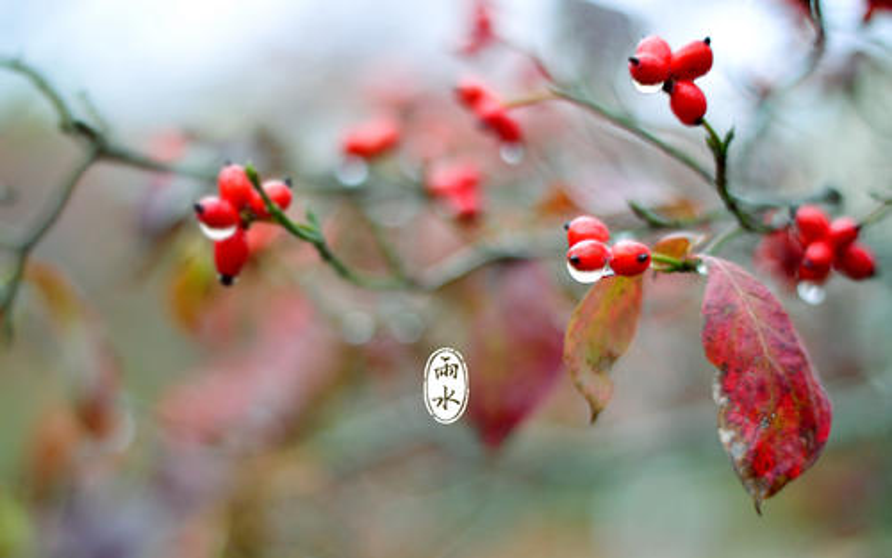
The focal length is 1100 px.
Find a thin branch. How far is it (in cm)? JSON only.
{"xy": [634, 131], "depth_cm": 25.4}
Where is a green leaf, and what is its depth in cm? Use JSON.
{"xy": [602, 336], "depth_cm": 22.6}
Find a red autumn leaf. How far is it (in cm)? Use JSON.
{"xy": [760, 382], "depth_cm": 21.5}
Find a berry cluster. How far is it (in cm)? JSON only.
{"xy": [236, 216], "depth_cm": 23.9}
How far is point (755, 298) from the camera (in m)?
0.215
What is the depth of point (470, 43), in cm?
36.9
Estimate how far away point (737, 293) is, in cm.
21.5
